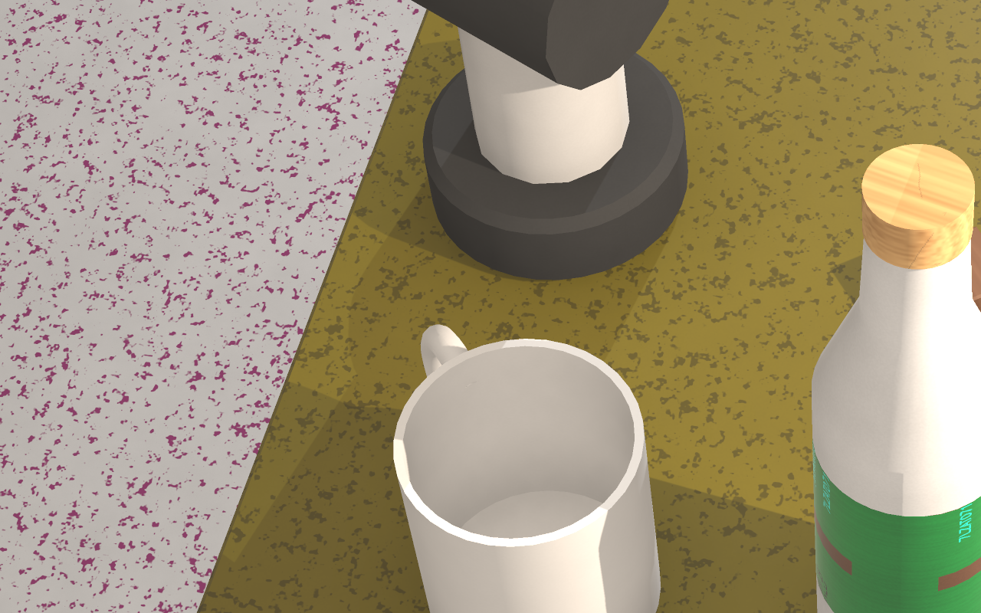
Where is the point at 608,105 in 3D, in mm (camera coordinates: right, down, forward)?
(42, -73, 991)

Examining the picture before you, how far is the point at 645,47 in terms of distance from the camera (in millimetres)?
1092

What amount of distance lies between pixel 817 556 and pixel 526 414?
0.114 m

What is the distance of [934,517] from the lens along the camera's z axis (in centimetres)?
81.1

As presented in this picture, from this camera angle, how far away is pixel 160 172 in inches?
85.09

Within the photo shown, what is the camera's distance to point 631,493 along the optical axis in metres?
0.864

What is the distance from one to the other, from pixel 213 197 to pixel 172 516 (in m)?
0.295

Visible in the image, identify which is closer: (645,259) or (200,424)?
(645,259)

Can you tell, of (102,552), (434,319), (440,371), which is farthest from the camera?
(102,552)

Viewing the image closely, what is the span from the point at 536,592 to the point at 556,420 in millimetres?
77

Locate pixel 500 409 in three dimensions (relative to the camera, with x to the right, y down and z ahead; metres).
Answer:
(0.003, 0.035, 0.923)

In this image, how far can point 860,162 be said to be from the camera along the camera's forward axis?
104.4 cm

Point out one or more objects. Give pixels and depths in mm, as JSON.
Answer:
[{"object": "mug", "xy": [524, 477], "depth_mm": 956}]

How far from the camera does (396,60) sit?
7.241ft

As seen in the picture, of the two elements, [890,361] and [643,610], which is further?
[643,610]

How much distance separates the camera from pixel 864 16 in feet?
3.574

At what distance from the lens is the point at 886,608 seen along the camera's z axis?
0.854 m

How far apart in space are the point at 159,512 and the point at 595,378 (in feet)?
3.640
